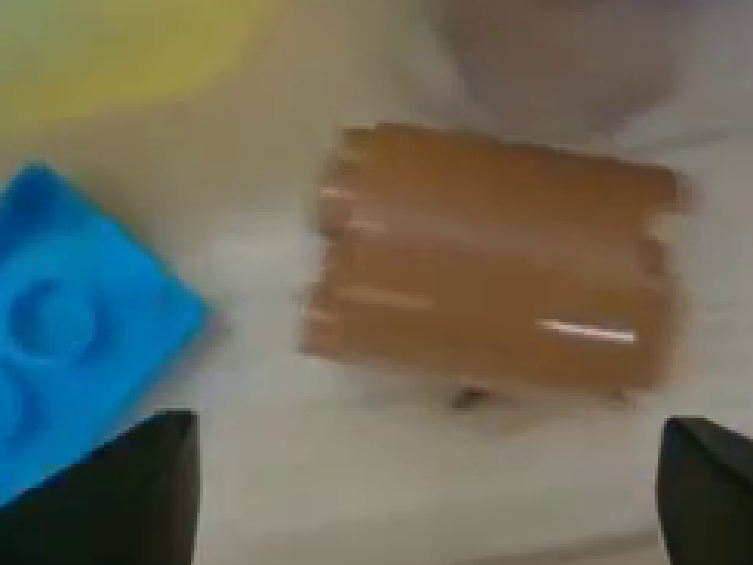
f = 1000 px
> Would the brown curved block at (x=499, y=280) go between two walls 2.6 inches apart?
Yes.
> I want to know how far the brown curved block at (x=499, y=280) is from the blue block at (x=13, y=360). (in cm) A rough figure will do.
7
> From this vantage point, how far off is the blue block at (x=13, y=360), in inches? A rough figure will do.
5
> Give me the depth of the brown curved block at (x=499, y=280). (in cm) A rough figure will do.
12
